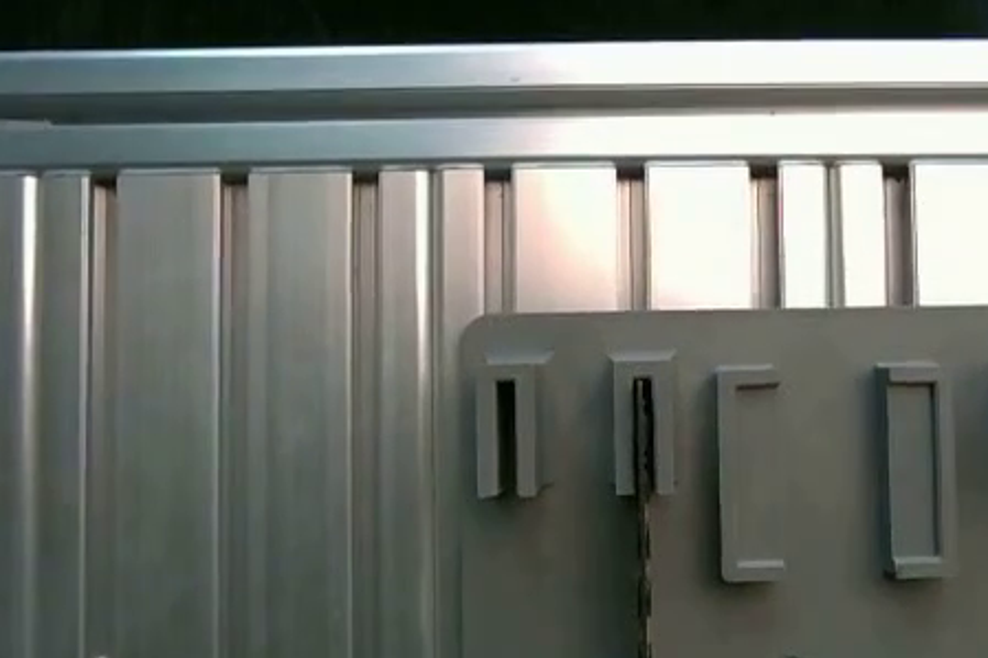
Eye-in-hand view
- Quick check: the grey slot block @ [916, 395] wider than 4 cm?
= nope
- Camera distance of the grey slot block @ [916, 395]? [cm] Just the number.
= 24.2
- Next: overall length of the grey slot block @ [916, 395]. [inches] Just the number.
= 2.3
